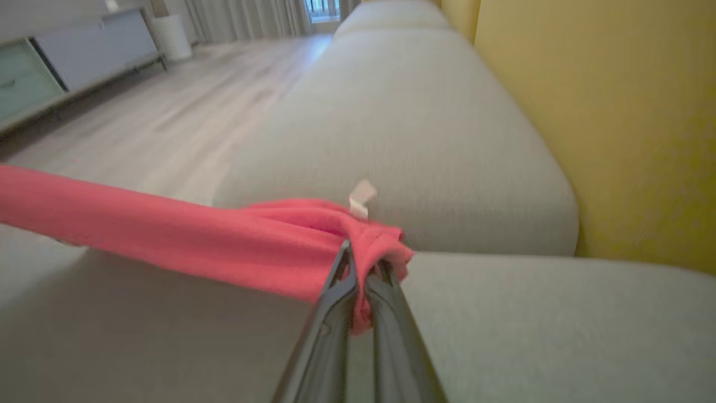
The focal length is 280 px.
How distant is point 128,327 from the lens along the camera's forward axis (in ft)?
0.716

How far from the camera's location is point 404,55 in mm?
789

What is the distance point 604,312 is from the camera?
8.39 inches

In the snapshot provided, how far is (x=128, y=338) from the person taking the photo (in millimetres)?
211

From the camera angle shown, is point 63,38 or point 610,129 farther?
point 63,38

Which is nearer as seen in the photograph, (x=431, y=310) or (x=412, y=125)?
(x=431, y=310)

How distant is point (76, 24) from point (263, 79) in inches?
45.62

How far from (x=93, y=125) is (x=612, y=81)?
230.5cm

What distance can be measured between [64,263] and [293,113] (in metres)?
0.419

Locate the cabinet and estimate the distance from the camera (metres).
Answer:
(84,55), 1.650 metres

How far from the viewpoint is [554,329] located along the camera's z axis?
20.3cm

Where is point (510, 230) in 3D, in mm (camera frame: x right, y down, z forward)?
(197, 9, 355)

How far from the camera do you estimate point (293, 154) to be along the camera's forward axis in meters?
0.435

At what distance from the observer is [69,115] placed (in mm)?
1769

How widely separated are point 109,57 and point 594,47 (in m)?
2.671

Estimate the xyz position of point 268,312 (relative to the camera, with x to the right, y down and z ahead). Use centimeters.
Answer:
(-7.4, 7.2, 22.4)

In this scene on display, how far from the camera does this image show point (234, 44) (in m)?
2.883

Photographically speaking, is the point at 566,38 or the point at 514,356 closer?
the point at 514,356
